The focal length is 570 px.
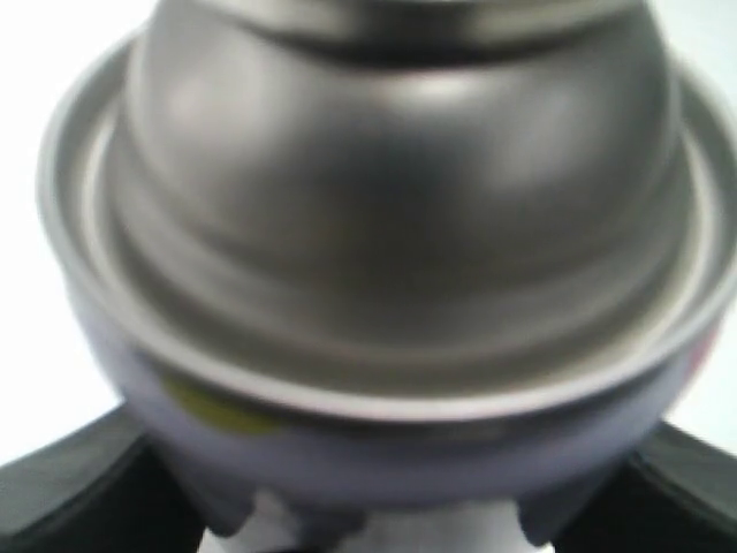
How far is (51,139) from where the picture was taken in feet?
0.785

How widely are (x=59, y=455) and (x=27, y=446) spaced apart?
4.04 inches

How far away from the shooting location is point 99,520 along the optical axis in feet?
0.229

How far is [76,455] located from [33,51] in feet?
0.915

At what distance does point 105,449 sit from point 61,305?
0.130 meters

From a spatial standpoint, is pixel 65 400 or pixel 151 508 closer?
pixel 151 508

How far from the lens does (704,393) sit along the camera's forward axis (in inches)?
6.82

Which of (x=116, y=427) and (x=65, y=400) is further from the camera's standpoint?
(x=65, y=400)

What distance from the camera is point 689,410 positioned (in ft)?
0.556

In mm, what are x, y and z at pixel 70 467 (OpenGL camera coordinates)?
(-38, -27, -73)

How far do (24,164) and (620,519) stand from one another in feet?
0.798

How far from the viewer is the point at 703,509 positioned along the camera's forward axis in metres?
0.066

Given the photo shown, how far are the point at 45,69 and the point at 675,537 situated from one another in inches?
12.18

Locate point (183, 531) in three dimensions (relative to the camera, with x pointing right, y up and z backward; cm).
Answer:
(-3.1, -4.7, -9.7)

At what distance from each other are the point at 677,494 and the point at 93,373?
16.0 centimetres

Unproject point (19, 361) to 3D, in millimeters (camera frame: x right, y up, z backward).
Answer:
(-107, -33, -176)

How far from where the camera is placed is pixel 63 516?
6.4 centimetres

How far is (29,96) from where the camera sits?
263mm

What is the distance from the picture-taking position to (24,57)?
0.931 feet

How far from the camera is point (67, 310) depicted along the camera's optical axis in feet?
0.617
